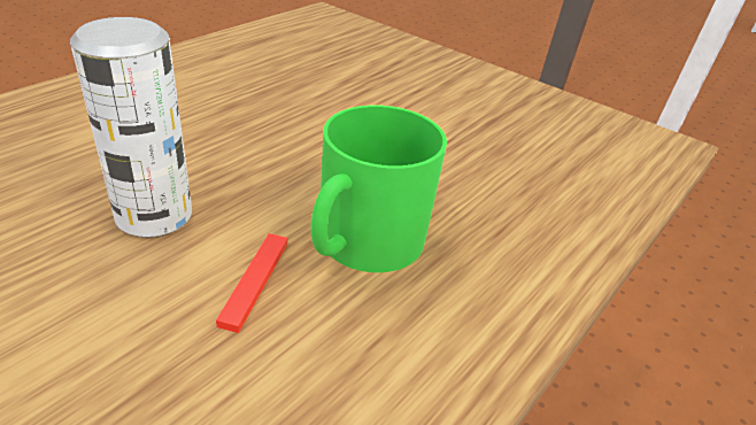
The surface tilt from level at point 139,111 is 90°.
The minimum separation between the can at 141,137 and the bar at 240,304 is 5.9 centimetres.
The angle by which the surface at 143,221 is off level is 90°.
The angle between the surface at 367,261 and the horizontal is 89°.
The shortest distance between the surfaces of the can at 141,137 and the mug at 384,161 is 9.1 centimetres.
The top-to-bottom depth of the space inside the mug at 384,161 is 8.0 centimetres.
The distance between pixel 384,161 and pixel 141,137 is 16.5 centimetres.
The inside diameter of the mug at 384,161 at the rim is 7.2 centimetres.
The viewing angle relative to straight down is 53°.
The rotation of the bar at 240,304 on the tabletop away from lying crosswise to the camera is 77°.
